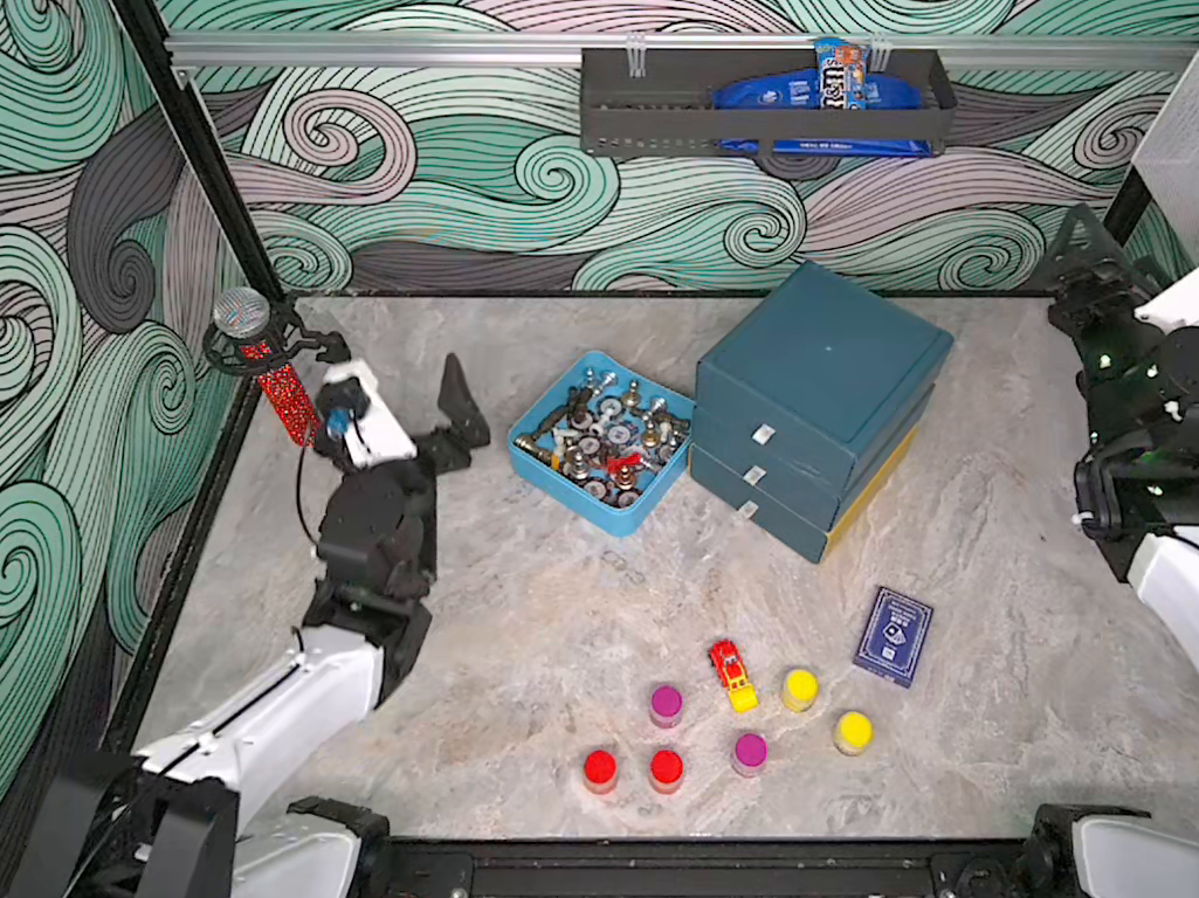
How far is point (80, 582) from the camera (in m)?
0.854
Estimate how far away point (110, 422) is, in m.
0.903
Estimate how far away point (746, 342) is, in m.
0.888
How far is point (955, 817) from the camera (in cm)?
79.6
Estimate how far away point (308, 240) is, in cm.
120.5
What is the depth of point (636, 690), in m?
0.872
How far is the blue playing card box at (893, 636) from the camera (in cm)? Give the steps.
Physical size ≈ 9.2 cm
Edges: (881, 677), (905, 594)
Apparent size = √((905 − 881)² + (677 − 594)²) = 86 px
Focal length ≈ 850 px
Depth = focal length × physical size ÷ apparent size = 850 × 9.2 ÷ 86 = 90.9 cm
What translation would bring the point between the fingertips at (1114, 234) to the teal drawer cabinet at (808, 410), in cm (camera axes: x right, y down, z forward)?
-23.8, 15.5, 10.1
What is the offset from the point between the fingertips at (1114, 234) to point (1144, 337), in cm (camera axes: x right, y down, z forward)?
-2.1, 9.0, -7.9
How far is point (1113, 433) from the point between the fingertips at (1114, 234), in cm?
20.2
